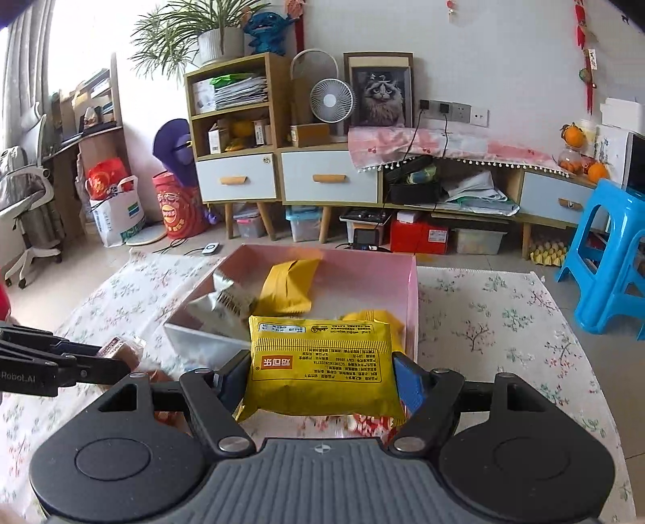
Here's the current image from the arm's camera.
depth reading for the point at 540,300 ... 35.5 centimeters.
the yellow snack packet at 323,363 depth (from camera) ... 12.3 centimeters.
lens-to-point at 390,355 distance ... 12.6 centimeters.
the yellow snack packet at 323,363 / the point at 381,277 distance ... 29.4 centimeters.
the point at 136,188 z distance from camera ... 142.7 centimeters.
